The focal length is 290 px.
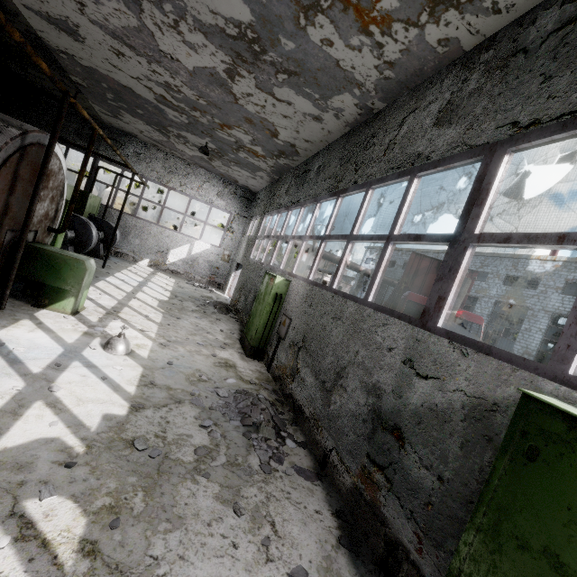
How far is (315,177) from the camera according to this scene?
929 cm

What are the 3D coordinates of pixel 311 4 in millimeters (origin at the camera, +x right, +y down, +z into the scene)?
(374, -4618, 4699)

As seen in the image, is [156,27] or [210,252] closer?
[156,27]

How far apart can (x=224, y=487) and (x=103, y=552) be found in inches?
53.0

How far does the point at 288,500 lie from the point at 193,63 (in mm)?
9632

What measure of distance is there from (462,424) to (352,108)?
275 inches

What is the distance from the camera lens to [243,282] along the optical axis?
1405 cm

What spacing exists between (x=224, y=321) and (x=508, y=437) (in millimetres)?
10181

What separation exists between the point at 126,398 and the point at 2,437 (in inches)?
59.7

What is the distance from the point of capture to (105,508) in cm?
275

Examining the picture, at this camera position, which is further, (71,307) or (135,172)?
(135,172)

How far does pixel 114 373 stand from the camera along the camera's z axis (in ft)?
16.5

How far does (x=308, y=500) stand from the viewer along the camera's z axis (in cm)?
376

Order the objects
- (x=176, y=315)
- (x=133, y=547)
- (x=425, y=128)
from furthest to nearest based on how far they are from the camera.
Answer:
(x=176, y=315), (x=425, y=128), (x=133, y=547)

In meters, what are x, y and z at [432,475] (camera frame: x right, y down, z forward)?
(1.48, 1.93, 2.97)

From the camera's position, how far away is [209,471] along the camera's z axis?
363cm

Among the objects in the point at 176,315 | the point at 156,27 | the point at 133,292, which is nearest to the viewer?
the point at 156,27

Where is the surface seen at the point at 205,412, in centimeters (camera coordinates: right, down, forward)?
(-141, 209, 486)

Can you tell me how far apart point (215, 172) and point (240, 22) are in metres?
13.0

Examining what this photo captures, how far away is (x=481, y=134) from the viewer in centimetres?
376

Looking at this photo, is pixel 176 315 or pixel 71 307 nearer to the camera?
pixel 71 307

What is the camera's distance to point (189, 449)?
389 cm

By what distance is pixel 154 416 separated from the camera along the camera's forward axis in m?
4.29
